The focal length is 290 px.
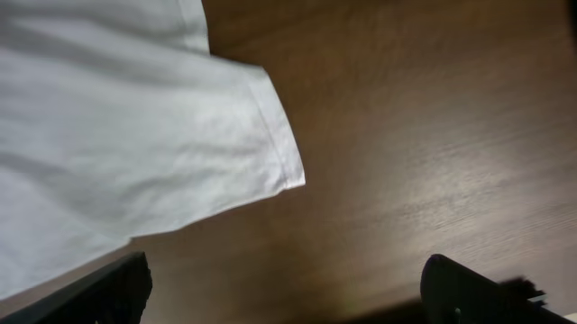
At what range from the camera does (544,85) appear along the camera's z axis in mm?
265

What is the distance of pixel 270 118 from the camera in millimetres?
271

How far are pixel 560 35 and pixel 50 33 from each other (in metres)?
0.445

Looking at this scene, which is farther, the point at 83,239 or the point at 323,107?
the point at 83,239

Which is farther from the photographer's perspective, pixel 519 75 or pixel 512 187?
pixel 512 187

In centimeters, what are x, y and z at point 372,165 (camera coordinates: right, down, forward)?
(8.4, 0.4, 28.3)

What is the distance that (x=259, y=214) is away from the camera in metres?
0.295

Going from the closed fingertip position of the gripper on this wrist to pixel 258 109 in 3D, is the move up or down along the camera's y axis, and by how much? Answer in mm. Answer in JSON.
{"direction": "up", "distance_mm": 82}

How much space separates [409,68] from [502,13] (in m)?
0.089

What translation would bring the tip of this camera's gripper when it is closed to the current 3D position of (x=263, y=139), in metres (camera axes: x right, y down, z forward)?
(-0.021, -0.055, 0.181)

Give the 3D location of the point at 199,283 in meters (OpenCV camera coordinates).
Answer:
(-0.093, 0.132, 0.314)

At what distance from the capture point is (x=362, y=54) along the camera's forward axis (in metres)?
0.258

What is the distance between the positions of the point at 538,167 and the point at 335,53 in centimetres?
23.0

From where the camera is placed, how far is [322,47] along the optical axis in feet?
0.839

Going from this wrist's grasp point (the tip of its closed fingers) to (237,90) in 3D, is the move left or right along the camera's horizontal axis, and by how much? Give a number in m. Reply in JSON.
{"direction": "left", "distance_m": 0.043}

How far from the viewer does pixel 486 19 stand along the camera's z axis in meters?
0.251

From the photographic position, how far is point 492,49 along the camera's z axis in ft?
0.844

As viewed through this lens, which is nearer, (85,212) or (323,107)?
(323,107)

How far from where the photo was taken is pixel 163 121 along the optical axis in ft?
0.884

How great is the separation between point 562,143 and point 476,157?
0.270ft

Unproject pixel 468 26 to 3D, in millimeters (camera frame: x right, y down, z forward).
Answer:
(159, -117, 252)

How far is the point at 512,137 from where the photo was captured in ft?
0.910

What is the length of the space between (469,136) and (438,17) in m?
0.112

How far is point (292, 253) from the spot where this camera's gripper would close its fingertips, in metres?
0.220

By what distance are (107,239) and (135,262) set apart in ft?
0.854
